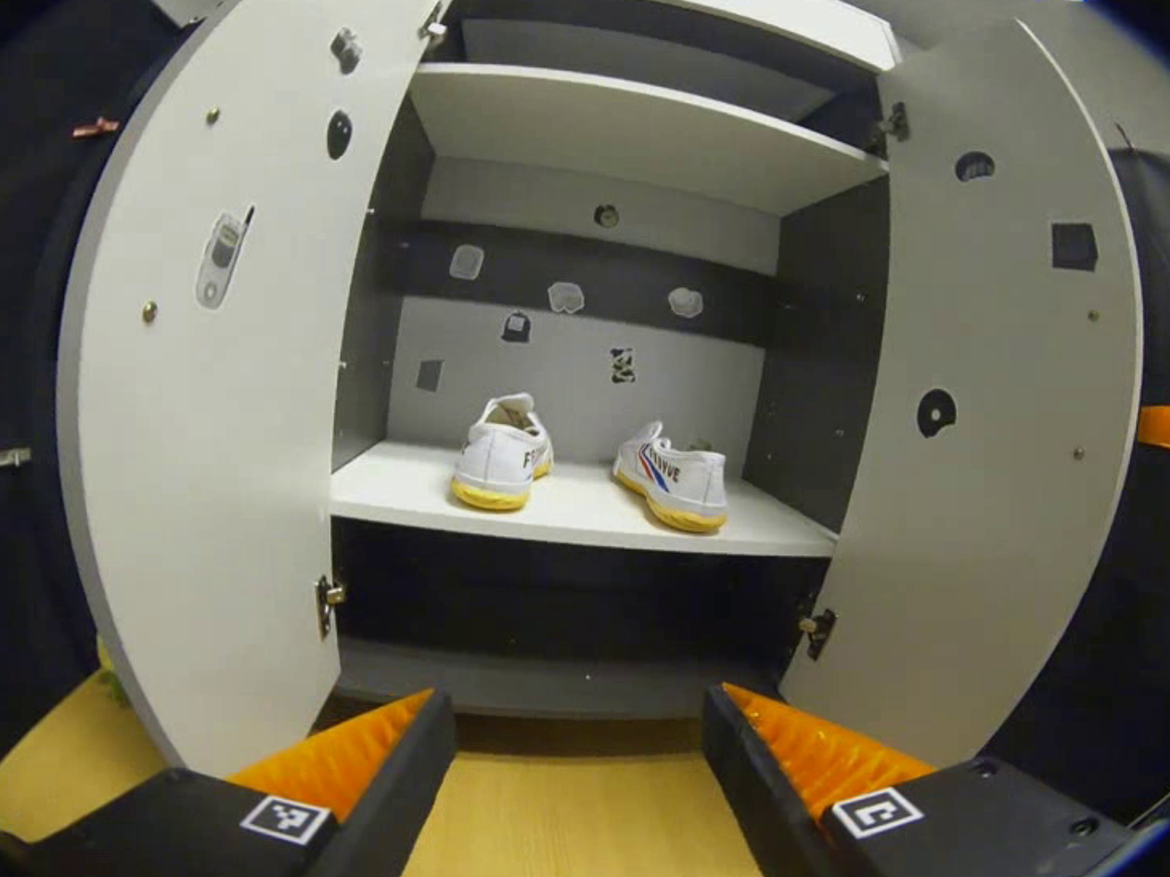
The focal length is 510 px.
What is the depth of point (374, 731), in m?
0.11
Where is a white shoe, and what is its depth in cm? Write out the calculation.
Position in the image: (504, 456)
Opposite edges: (469, 430), (540, 477)
Size in the image = sqrt((540 - 469)^2 + (477 - 430)^2) = 85 px
Physical size: about 7.6 cm
Depth = focal length * physical size / size in the image = 510 * 7.6 / 85 = 45.6 cm
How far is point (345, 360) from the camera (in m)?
0.42
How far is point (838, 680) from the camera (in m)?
0.36
